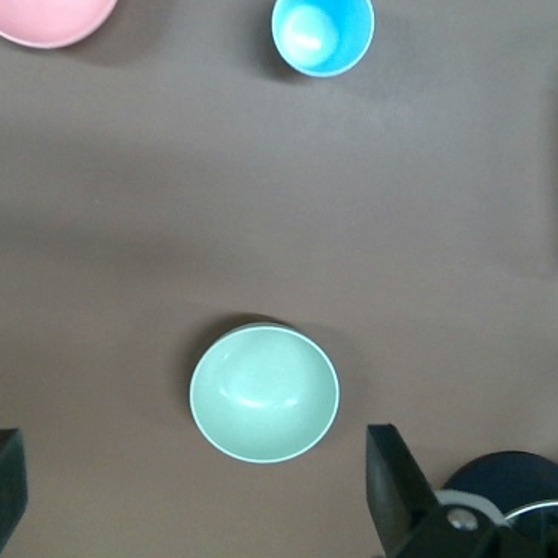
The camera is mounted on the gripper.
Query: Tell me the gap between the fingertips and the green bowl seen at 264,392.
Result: About 0.419 m.
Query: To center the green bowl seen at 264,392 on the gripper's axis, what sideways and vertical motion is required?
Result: 0.043 m to the right, 0.153 m down.
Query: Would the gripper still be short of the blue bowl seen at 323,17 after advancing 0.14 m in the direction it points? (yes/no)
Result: Yes.
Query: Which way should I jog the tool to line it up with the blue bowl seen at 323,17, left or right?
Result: Right.
